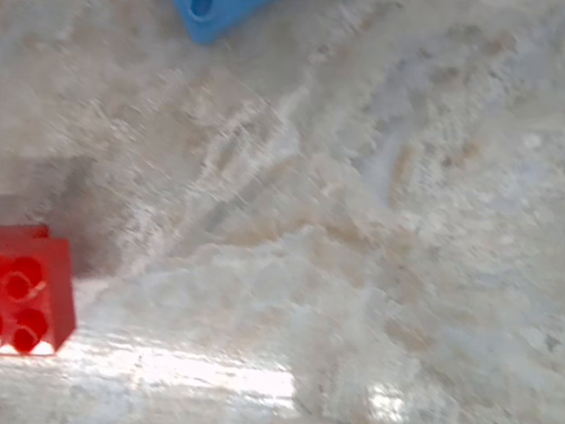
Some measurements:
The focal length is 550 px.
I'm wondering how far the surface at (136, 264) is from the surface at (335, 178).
~7.9 centimeters
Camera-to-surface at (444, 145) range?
Depth: 19.3 centimeters.
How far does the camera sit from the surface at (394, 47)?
It's 18.7 centimeters away.
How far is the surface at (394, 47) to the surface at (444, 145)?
3.5 centimeters or so.
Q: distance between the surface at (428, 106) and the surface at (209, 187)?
7.9 centimeters
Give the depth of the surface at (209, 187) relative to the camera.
Maybe 19.7 centimeters.
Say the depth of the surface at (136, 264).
Depth: 20.3 centimeters.
